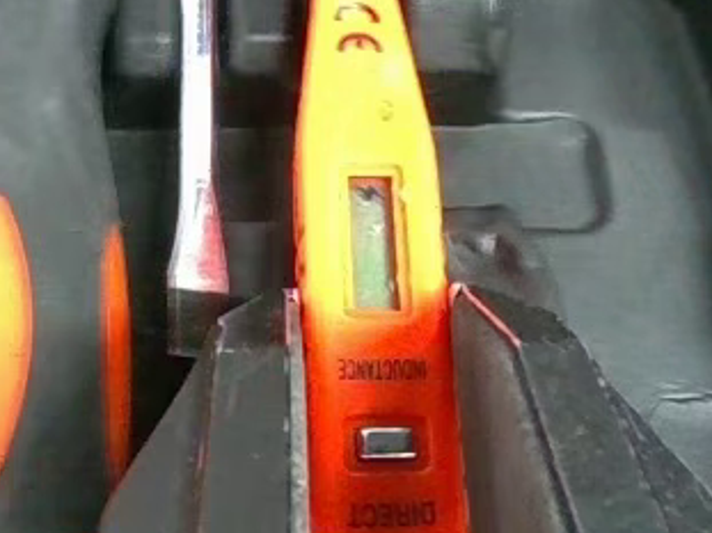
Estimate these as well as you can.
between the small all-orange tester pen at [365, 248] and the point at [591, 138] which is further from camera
The point at [591, 138].
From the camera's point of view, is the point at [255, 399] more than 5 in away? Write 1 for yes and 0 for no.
0
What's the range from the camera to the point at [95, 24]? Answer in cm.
11.7 cm.
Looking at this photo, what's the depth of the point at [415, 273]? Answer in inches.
3.9 in.
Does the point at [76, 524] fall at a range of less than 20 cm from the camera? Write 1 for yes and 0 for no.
1
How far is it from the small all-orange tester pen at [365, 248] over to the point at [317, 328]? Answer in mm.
10 mm.
